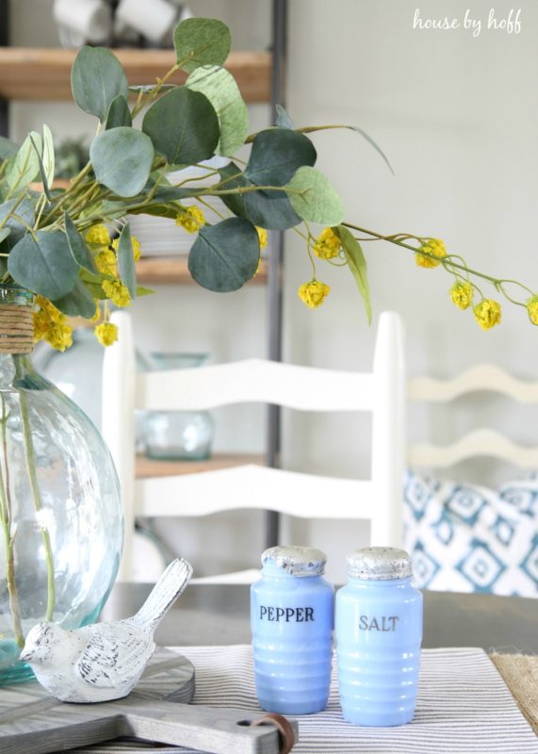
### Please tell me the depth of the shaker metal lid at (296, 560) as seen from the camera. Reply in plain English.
The distance between the lens and the shaker metal lid at (296, 560) is 112.6 cm.

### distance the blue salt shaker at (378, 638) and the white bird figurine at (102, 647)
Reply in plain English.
distance from the blue salt shaker at (378, 638) to the white bird figurine at (102, 647) is roughly 21.0 cm

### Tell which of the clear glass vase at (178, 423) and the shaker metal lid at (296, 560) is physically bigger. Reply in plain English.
Setting the shaker metal lid at (296, 560) against the clear glass vase at (178, 423), the bigger one is the clear glass vase.

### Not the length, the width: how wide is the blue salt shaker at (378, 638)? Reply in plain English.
The true width of the blue salt shaker at (378, 638) is 6.5 cm.

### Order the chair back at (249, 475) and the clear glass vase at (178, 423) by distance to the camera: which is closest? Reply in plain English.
The nearer to the camera, of the chair back at (249, 475) and the clear glass vase at (178, 423), is the chair back.

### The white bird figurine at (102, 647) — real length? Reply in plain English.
End to end, the white bird figurine at (102, 647) spans about 14.0 cm.

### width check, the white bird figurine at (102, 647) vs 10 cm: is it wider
no

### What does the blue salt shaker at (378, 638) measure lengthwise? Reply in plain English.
The actual length of the blue salt shaker at (378, 638) is close to 13.5 cm.

